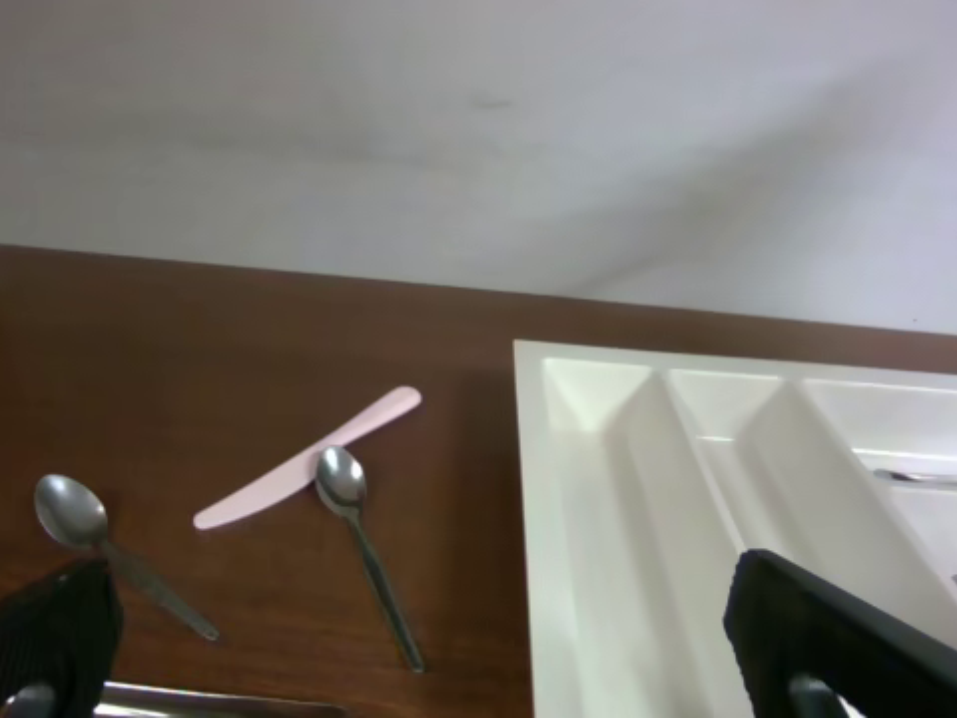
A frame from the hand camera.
which way sideways does the outer spoon located at (70, 509) need to go in the picture to line up with the gripper?
Options: right | left
right
Which direction, right or left, would a robot push the tray located at (587, 479) to get it to the loose spoon located at (369, 549)?
Options: left | right
left
Which way, left or right, should the outer spoon located at (70, 509) be dragged across the image to reach the pink knife located at (310, 463)?
Options: left | right
right
